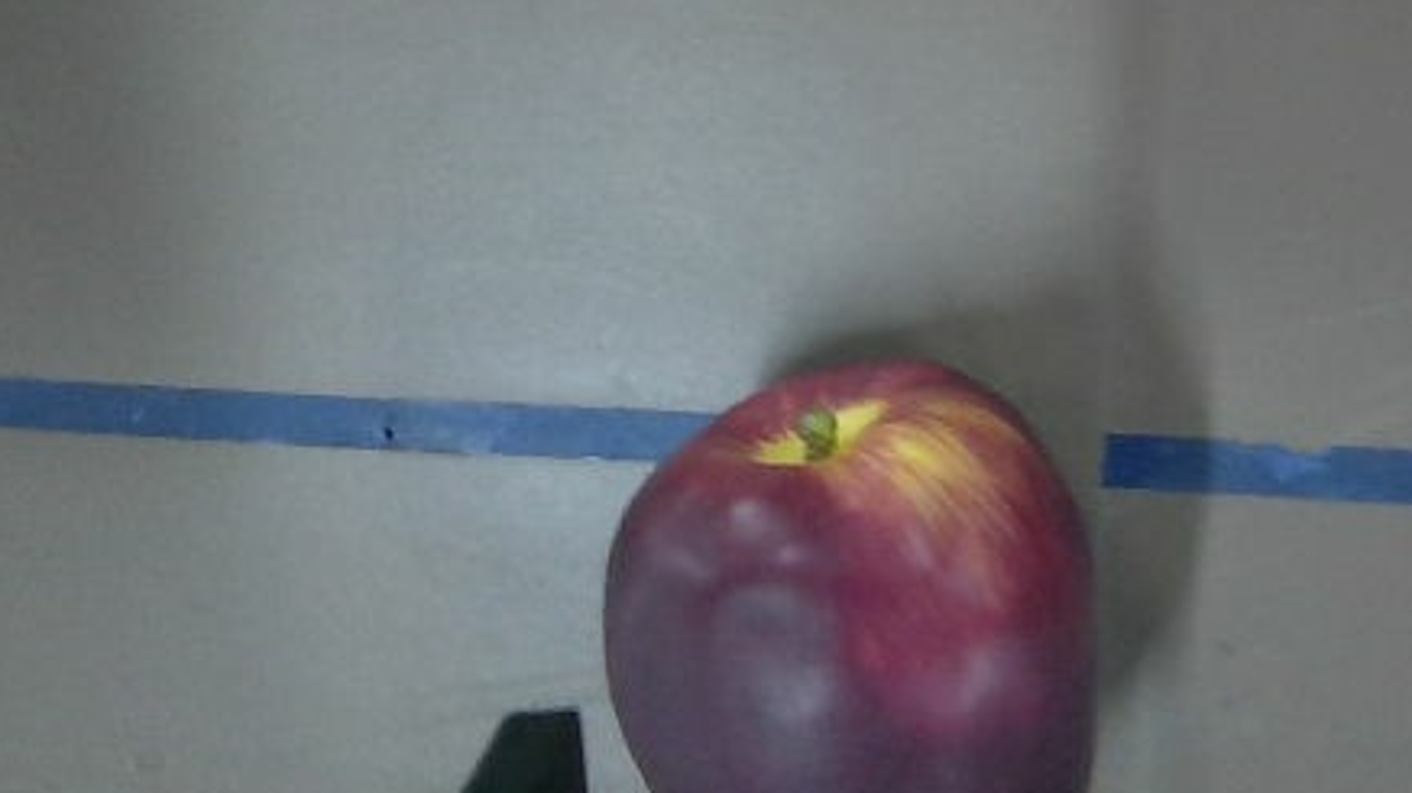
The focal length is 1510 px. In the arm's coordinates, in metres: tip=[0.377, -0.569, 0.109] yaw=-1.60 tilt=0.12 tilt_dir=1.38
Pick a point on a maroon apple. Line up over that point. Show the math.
Maroon apple: pixel (846, 580)
Spot straight below the gripper: (1053, 556)
Gap right in the image ≈ -0.029 m
Gap up in the image ≈ -0.001 m
Image right, in the arm's axes = (cos(yaw), sin(yaw)) = (cos(-1.60), sin(-1.60)) = (-0.029, -1.000)
Image up, in the arm's axes = (-sin(yaw), cos(yaw)) = (1.000, -0.029)
Move = gap right × image right + gap up × image up = -0.029 × (-0.029, -1.000) + (-0.001) × (1.000, -0.029) = (0.000, 0.029) m
New position = tip + move = (0.377, -0.569) + (0.000, 0.029) = (0.377, -0.540) m
Length of the move = √(0.000² + 0.029²) = 0.029 m
Lined up already (within 0.02 m)? 0.029 ≥ 0.02, so no
